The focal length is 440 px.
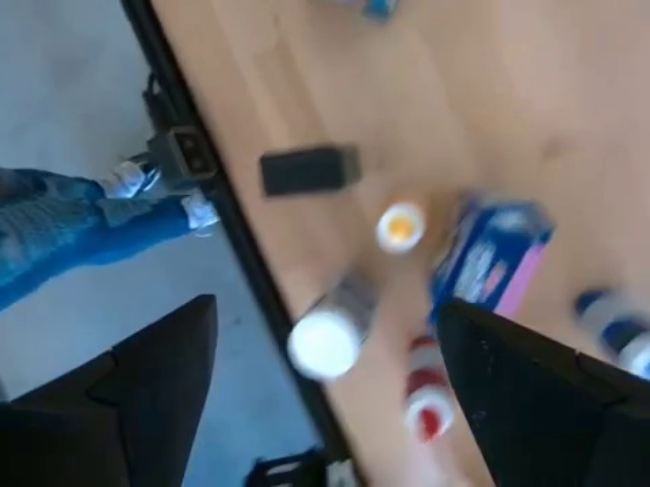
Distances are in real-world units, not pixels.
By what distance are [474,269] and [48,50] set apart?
1.593 metres

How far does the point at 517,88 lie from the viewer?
32.8 cm

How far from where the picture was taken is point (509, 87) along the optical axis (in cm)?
32.9

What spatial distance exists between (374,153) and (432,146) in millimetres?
45

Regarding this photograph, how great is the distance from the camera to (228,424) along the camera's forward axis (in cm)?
143.1

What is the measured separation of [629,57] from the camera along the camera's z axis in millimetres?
310

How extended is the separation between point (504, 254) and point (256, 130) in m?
0.235

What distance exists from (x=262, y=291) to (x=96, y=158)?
48.31 inches

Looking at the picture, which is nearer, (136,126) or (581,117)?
(581,117)

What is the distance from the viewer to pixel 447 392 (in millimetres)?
300

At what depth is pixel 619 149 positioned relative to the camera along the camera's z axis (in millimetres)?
322

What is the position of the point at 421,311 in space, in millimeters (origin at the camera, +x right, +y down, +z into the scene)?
(80, 57, 377)

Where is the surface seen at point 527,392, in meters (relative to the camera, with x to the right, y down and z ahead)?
(0.033, 0.025, 0.076)

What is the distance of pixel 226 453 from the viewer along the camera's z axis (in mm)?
1458

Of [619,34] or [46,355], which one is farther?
[46,355]

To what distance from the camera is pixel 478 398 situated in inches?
3.55

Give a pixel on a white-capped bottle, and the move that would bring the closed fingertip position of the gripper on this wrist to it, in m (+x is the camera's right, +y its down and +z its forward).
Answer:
(331, 336), offset (0.002, 0.042, 0.174)

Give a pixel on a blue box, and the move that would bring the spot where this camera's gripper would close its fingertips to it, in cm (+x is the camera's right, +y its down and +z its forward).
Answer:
(486, 260), offset (8.0, -0.9, 12.2)

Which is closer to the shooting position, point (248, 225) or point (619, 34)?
point (619, 34)
